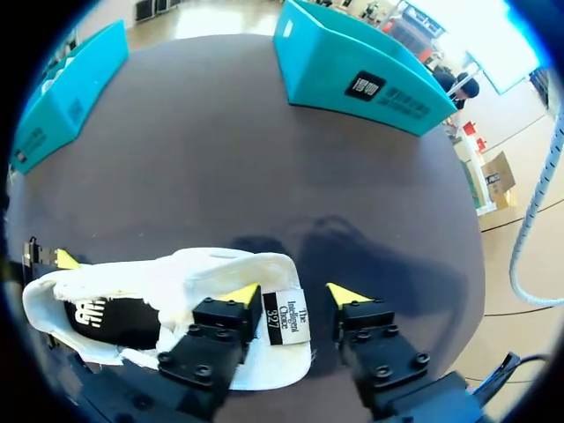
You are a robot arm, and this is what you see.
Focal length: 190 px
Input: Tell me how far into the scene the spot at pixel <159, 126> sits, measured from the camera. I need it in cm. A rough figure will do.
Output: 18 centimeters
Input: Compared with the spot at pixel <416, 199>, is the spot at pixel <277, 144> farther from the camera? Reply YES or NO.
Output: NO
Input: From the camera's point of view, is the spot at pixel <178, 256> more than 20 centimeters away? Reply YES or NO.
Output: NO
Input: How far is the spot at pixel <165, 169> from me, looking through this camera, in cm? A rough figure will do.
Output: 18 centimeters
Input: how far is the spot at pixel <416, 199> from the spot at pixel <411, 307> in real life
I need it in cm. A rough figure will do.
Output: 19 centimeters
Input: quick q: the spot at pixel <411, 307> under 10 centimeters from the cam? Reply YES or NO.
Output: NO
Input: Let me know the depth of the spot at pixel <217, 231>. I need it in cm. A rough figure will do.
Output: 18 centimeters
